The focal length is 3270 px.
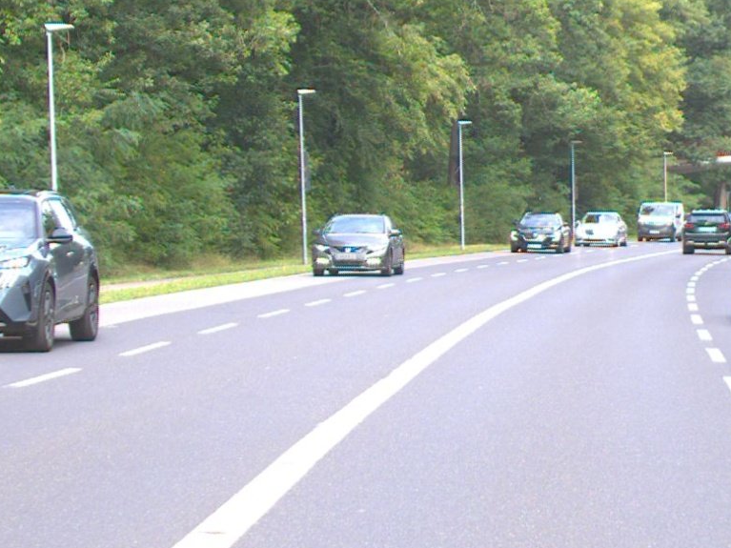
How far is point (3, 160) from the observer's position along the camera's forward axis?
2811 inches

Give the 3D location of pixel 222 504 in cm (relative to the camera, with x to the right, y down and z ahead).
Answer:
(-74, 120, 1713)

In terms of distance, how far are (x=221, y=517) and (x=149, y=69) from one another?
210ft

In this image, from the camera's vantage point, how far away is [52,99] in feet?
240

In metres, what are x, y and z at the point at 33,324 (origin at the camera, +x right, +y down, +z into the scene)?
(-3.44, 0.52, 34.05)

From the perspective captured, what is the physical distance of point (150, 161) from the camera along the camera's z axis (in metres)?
75.8

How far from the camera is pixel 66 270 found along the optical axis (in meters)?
34.2

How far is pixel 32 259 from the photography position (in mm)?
34169

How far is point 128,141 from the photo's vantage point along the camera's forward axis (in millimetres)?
75449

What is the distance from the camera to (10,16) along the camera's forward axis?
237 ft

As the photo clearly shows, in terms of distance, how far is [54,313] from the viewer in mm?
34168

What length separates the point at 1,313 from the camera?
34.2 meters

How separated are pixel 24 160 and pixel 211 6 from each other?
33.6ft

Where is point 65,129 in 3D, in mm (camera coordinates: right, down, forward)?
(-6379, -3063, 69760)
